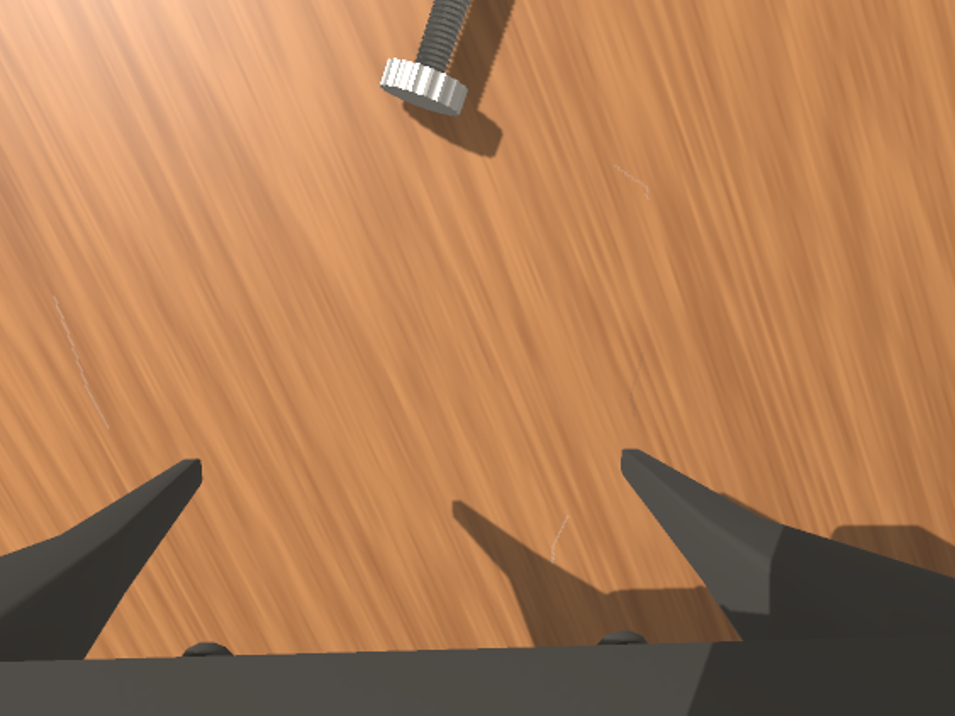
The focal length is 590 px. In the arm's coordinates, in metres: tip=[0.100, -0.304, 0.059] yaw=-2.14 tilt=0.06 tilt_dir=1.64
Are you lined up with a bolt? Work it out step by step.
Bolt: pixel (441, 31)
Spot straight below the gripper: (421, 363)
Gap right in the image: about 0.007 m
Gap up in the image: about 0.097 m
Image right, in the arm's axes = (cos(yaw), sin(yaw)) = (cos(-2.14), sin(-2.14)) = (-0.539, -0.842)
Image up, in the arm's axes = (-sin(yaw), cos(yaw)) = (0.842, -0.539)
Move = gap right * image right + gap up * image up = 0.007 * (-0.539, -0.842) + 0.097 * (0.842, -0.539) = (0.078, -0.058) m
New position = tip + move = (0.100, -0.304) + (0.078, -0.058) = (0.178, -0.362) m
Length of the move = sqrt(0.078^2 + (-0.058)^2) = 0.097 m
Lined up (within 0.02 m)? 0.097 >= 0.02, so no
